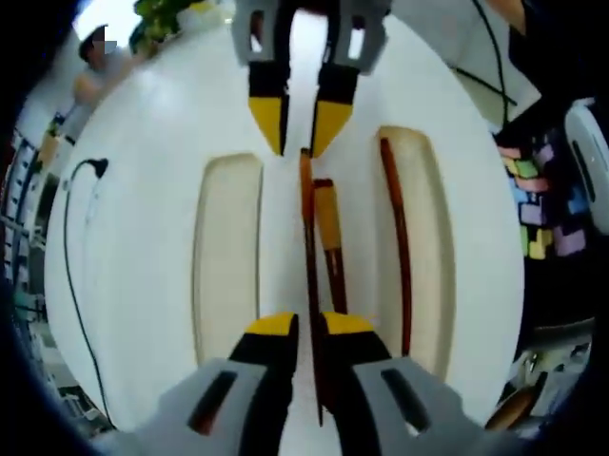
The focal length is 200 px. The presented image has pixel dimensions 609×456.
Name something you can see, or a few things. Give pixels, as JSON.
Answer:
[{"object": "round white table", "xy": [133, 237]}, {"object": "black cable", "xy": [68, 256]}]

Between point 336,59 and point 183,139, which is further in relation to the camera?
point 183,139

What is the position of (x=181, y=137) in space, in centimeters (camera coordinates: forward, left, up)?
(18.1, 15.3, 10.5)

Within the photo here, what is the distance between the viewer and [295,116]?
17.6 cm

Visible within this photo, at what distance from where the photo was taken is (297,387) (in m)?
0.11

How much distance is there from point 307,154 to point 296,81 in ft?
0.41

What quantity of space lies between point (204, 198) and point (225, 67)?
243 mm

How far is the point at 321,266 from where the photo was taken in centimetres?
13.7

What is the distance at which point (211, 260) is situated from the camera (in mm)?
141

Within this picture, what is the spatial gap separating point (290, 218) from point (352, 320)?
8.6 centimetres

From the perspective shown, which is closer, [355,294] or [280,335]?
[280,335]

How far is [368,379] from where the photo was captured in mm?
48

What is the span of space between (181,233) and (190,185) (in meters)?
0.05

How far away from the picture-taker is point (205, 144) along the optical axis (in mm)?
174

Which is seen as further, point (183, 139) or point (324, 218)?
point (183, 139)

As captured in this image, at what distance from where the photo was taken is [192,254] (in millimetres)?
143

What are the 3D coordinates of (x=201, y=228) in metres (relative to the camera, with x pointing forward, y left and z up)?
(0.149, 0.092, -0.002)

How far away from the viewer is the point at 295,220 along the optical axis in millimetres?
147
